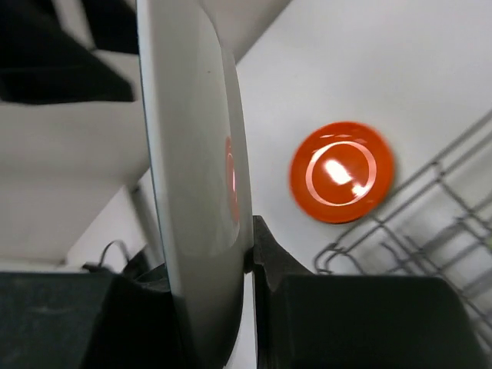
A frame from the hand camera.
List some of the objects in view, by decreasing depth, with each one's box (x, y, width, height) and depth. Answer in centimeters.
orange plate: [290, 121, 104, 103], 44.3 cm
metal wire dish rack: [314, 111, 178, 253], 36.2 cm

